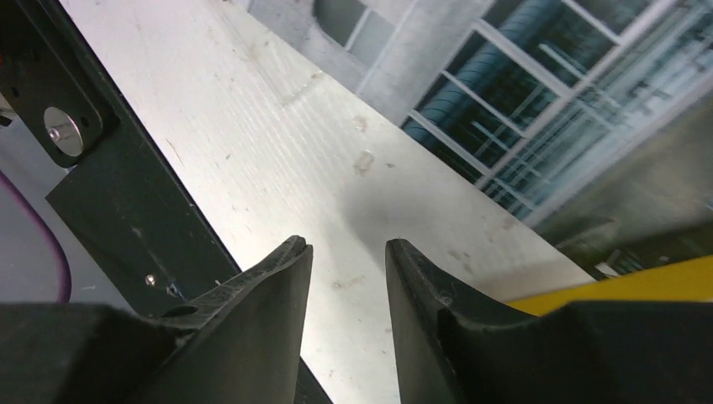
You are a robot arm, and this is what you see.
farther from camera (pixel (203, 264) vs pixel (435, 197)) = pixel (203, 264)
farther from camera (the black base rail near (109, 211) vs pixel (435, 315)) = black base rail near (109, 211)
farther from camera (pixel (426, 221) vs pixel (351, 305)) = pixel (351, 305)
